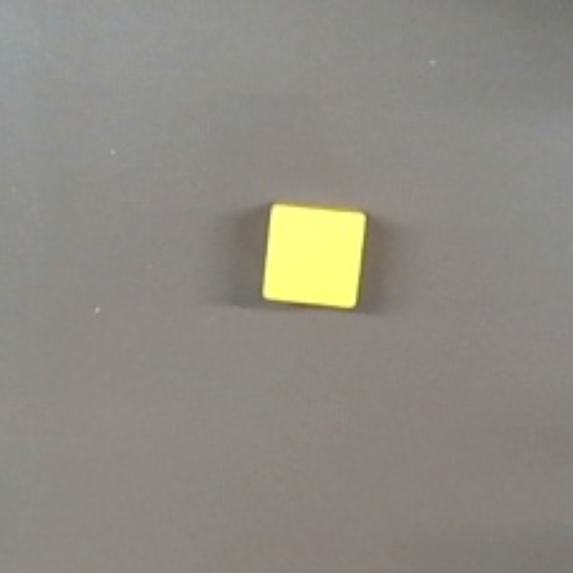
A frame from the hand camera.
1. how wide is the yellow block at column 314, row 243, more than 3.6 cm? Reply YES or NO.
YES.
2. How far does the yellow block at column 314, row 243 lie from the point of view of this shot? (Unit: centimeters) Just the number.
50.7
